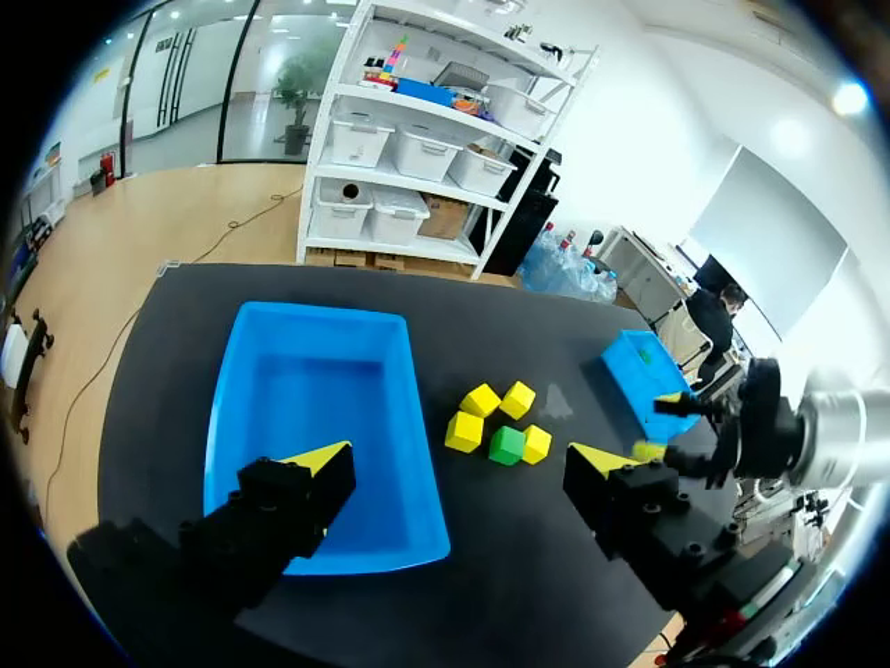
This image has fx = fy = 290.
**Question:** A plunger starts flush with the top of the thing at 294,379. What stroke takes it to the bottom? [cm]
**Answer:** approximately 6.8 centimetres

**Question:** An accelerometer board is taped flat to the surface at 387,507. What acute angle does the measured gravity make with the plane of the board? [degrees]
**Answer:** approximately 87 degrees

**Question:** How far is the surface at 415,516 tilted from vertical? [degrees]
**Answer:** approximately 2 degrees

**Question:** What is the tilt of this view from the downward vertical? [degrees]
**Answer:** approximately 48 degrees

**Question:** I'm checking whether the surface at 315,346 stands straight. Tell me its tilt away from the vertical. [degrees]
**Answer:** approximately 2 degrees

